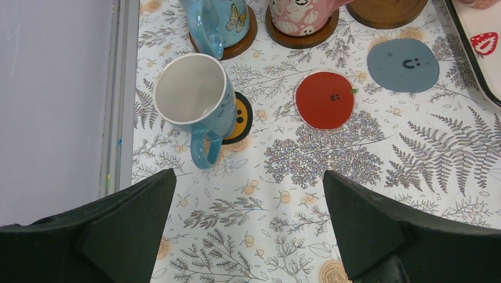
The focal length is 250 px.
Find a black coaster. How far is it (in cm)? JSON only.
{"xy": [244, 108], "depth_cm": 36.1}
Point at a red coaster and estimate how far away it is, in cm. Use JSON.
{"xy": [326, 91], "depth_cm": 34.7}
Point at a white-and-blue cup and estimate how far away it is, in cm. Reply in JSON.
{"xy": [194, 94], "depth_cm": 32.2}
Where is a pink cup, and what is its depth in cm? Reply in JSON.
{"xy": [299, 16], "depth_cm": 32.6}
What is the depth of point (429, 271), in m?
0.062
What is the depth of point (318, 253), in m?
0.293
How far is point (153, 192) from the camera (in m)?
0.117
